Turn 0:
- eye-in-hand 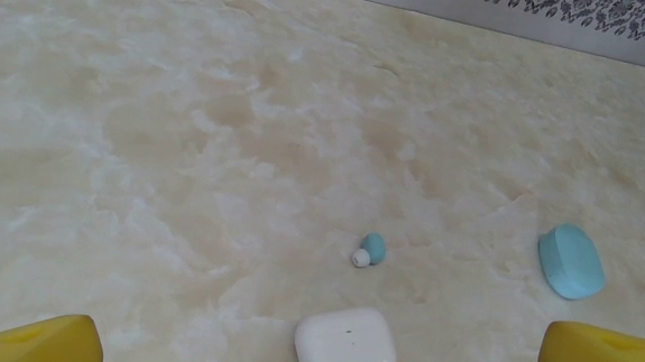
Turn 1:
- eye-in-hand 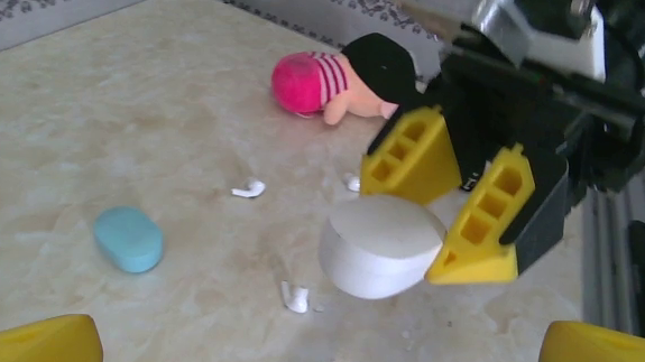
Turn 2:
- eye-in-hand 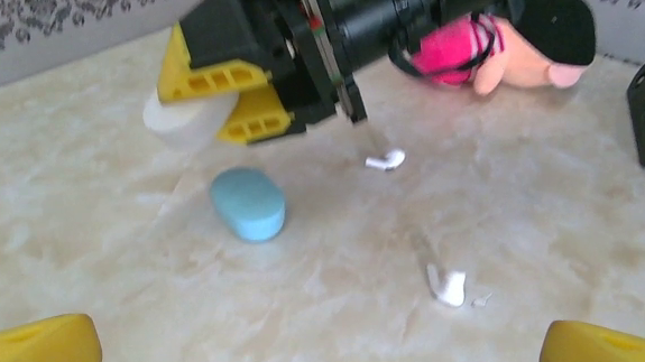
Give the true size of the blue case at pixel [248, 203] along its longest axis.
0.061 m
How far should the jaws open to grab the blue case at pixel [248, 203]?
0.043 m
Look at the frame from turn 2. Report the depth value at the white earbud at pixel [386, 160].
0.364 m
